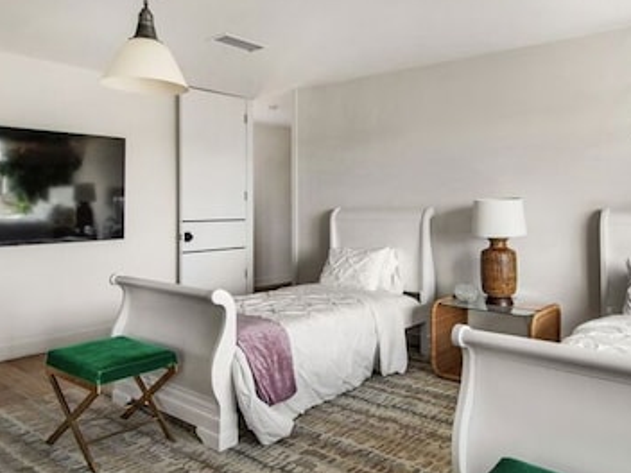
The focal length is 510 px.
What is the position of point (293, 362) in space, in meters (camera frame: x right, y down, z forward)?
(-0.12, 0.74, 3.03)

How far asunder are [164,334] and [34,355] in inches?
80.9

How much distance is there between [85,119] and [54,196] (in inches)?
30.0

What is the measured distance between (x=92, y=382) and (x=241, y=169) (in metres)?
3.49

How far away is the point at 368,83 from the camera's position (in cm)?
480

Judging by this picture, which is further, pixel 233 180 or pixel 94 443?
pixel 233 180

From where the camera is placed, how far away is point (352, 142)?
4960mm

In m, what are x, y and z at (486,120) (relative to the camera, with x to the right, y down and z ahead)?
(1.41, -0.95, 4.01)

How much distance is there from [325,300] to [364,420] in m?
0.94

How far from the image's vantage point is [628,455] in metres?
1.39

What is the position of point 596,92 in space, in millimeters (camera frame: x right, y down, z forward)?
(2018, -1036, 3430)

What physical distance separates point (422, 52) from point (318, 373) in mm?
2618

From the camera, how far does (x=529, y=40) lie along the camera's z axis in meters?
3.61

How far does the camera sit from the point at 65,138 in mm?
4449

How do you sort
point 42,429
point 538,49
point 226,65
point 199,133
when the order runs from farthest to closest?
point 199,133, point 226,65, point 538,49, point 42,429

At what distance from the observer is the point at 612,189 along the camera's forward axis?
339 cm

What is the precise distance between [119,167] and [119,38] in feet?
4.38

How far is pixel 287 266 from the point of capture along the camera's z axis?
823cm

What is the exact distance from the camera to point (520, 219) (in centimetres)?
356

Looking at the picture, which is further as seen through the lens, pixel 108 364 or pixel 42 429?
pixel 42 429

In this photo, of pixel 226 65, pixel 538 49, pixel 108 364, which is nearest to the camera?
pixel 108 364

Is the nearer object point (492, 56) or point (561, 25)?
point (561, 25)

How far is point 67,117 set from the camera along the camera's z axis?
4573 millimetres
